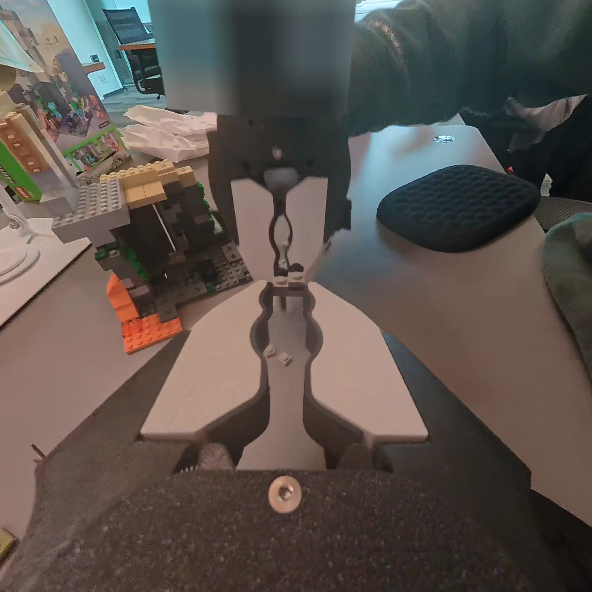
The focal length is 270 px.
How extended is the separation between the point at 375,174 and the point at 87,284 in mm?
415

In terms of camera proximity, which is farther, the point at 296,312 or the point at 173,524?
the point at 296,312

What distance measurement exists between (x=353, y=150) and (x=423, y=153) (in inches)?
4.64

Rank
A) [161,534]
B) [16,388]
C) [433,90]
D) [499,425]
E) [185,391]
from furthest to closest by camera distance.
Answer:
[433,90] > [16,388] > [499,425] > [185,391] > [161,534]

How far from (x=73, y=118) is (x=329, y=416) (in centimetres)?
63.1

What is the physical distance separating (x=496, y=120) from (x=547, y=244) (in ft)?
2.375

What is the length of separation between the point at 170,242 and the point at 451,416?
308 millimetres

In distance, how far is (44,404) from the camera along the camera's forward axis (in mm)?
201

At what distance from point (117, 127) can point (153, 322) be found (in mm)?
4270

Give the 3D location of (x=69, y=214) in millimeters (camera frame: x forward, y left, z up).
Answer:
(200, 167, 60)

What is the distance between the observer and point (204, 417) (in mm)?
65

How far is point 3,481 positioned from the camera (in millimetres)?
165

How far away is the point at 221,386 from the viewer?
73mm

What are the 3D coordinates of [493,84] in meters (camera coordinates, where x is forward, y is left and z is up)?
(0.263, -0.180, 0.193)

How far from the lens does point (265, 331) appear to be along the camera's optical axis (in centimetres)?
10.4

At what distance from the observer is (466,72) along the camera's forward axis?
0.817 ft

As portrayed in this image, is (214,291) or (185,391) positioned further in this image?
(214,291)

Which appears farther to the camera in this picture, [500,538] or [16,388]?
[16,388]

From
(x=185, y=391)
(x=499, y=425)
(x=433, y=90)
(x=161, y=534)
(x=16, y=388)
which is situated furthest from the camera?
(x=433, y=90)

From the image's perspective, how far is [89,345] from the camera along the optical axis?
238mm

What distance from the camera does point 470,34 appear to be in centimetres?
23.3

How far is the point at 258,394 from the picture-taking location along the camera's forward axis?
0.232ft

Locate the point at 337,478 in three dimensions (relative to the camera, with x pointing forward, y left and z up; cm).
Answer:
(5.0, -0.8, -3.4)
